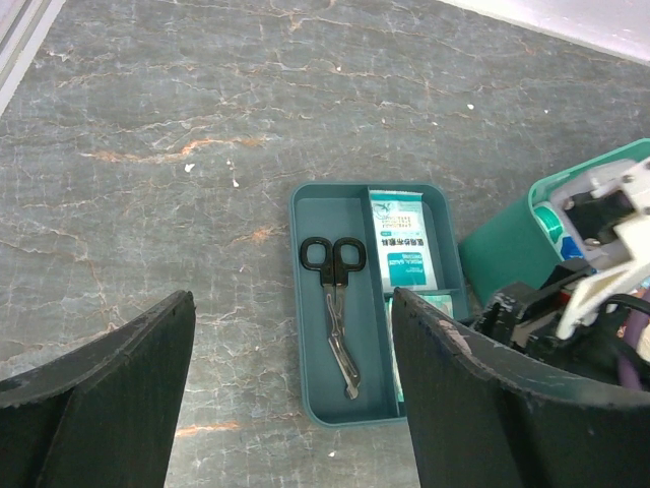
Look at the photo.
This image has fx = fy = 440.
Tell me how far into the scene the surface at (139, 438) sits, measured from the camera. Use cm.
9.4 centimeters
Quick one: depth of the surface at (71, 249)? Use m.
0.369 meters
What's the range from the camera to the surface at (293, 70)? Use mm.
481 millimeters
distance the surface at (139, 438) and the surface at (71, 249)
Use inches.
13.1 inches
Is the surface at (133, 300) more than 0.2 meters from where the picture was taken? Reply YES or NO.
YES
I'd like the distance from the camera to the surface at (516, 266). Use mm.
366 millimeters
